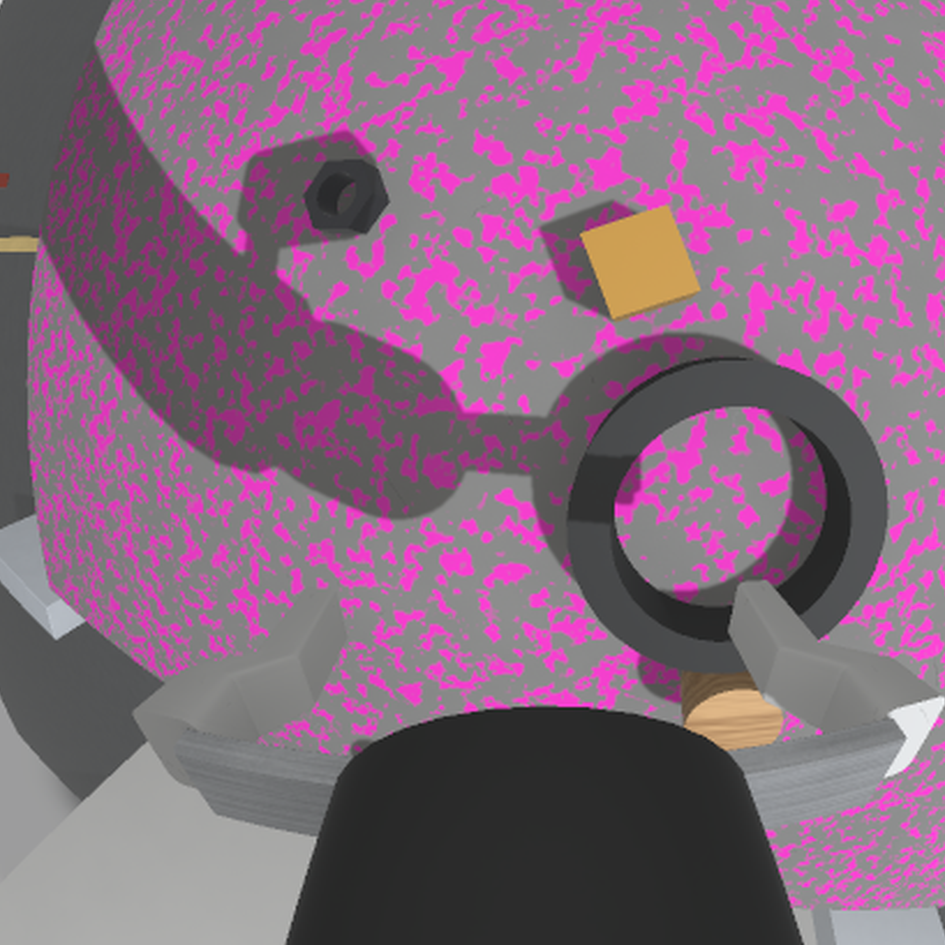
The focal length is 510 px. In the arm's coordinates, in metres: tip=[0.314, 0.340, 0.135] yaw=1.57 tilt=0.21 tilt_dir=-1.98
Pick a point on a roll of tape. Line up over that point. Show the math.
Roll of tape: at (807, 588)
Spot straight below the gripper: (573, 521)
Offset right in the picture ≈ 0.083 m
Offset up in the picture ≈ -0.015 m
Picture right, in the arm's axes = (cos(yaw), sin(yaw)) = (cos(1.57), sin(1.57)) = (0.001, 1.000)
Picture up, in the arm's axes = (-sin(yaw), cos(yaw)) = (-1.000, 0.001)
Move = offset right × picture right + offset up × picture up = 0.083 × (0.001, 1.000) + (-0.015) × (-1.000, 0.001) = (0.015, 0.083) m
Goal = tip + move = (0.314, 0.340) + (0.015, 0.083) = (0.329, 0.423) m
Length of the move = √(0.015² + 0.083²) = 0.084 m
Lined up before the move (within 0.02 m)? 0.084 ≥ 0.02, so no
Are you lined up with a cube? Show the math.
Cube: at (641, 264)
Spot straight below the gripper: (573, 521)
Offset right in the picture ≈ 0.022 m
Offset up in the picture ≈ 0.083 m
Picture right, in the arm's axes = (cos(yaw), sin(yaw)) = (cos(1.57), sin(1.57)) = (0.001, 1.000)
Picture up, in the arm's axes = (-sin(yaw), cos(yaw)) = (-1.000, 0.001)
Move = offset right × picture right + offset up × picture up = 0.022 × (0.001, 1.000) + 0.083 × (-1.000, 0.001) = (-0.083, 0.022) m
Goal = tip + move = (0.314, 0.340) + (-0.083, 0.022) = (0.231, 0.362) m
Length of the move = √((-0.083)² + 0.022²) = 0.086 m
Lined up (within 0.02 m)? 0.086 ≥ 0.02, so no
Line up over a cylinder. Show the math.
Cylinder: at (728, 710)
Spot straight below the gripper: (573, 521)
Offset right in the picture ≈ 0.059 m
Offset up in the picture ≈ -0.057 m
Picture right, in the arm's axes = (cos(yaw), sin(yaw)) = (cos(1.57), sin(1.57)) = (0.001, 1.000)
Picture up, in the arm's axes = (-sin(yaw), cos(yaw)) = (-1.000, 0.001)
Move = offset right × picture right + offset up × picture up = 0.059 × (0.001, 1.000) + (-0.057) × (-1.000, 0.001) = (0.057, 0.059) m
Goal = tip + move = (0.314, 0.340) + (0.057, 0.059) = (0.371, 0.399) m
Length of the move = √(0.057² + 0.059²) = 0.082 m
Lined up before the move (within 0.02 m)? 0.082 ≥ 0.02, so no
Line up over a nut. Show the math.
Nut: at (331, 192)
Spot straight below the gripper: (573, 521)
Offset right in the picture ≈ -0.086 m
Offset up in the picture ≈ 0.123 m
Picture right, in the arm's axes = (cos(yaw), sin(yaw)) = (cos(1.57), sin(1.57)) = (0.001, 1.000)
Picture up, in the arm's axes = (-sin(yaw), cos(yaw)) = (-1.000, 0.001)
Move = offset right × picture right + offset up × picture up = -0.086 × (0.001, 1.000) + 0.123 × (-1.000, 0.001) = (-0.123, -0.086) m
Goal = tip + move = (0.314, 0.340) + (-0.123, -0.086) = (0.191, 0.254) m
Length of the move = √((-0.123)² + (-0.086)²) = 0.150 m
Lined up before the move (within 0.02 m)? 0.150 ≥ 0.02, so no
